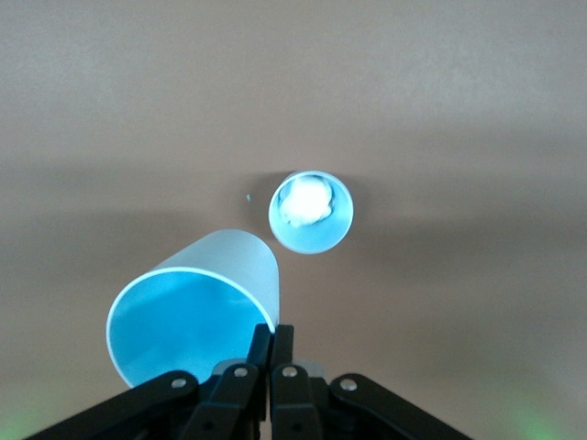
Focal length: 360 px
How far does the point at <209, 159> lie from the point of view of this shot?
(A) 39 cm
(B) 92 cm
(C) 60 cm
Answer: A
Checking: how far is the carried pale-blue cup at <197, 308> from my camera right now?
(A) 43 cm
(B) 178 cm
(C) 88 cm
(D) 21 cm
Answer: D
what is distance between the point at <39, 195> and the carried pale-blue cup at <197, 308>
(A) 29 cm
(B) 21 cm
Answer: A
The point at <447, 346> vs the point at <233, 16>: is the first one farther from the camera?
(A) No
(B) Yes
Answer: B
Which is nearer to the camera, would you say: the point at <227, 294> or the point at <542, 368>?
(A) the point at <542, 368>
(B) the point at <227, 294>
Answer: B
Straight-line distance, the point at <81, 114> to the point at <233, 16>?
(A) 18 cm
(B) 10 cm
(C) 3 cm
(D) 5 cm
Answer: A
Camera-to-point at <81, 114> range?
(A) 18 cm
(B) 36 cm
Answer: B
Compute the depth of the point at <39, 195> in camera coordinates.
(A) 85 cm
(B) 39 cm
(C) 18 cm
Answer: B
